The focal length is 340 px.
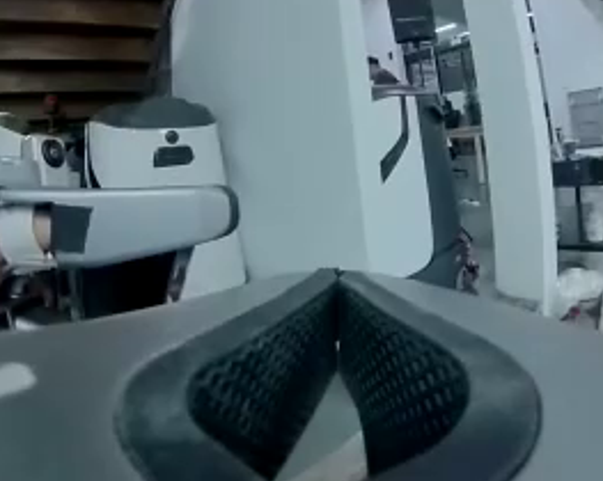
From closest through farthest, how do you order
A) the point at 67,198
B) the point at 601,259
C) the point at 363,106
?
the point at 67,198 → the point at 363,106 → the point at 601,259

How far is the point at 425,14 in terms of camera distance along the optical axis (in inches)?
69.24

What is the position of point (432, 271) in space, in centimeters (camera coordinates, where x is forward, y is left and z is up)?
(154.0, -57.0, -16.0)

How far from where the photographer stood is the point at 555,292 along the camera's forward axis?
57.61 inches

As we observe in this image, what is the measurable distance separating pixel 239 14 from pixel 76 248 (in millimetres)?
1481

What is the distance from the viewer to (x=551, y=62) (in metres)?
4.72

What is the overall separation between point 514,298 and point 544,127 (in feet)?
2.73

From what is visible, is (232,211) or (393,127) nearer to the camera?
(232,211)

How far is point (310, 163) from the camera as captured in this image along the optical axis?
3.687ft

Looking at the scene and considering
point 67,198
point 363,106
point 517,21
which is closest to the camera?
point 67,198

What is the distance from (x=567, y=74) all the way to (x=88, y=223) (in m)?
7.05

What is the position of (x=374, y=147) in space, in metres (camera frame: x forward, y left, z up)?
(0.990, -0.217, 0.266)

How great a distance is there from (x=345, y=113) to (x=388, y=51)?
23.602 ft

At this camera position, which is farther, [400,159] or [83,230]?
[400,159]

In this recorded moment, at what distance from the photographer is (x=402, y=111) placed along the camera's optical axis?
136.0 cm

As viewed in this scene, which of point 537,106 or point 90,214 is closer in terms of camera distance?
point 90,214

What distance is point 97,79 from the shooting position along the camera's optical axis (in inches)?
75.99

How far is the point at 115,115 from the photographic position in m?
1.23

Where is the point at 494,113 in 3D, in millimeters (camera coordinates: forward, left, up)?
(1334, -869, 517)

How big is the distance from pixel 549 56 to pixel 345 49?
20.914 ft

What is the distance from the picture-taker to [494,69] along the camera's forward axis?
1250mm

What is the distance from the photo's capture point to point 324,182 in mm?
1096

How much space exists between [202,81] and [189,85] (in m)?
0.25
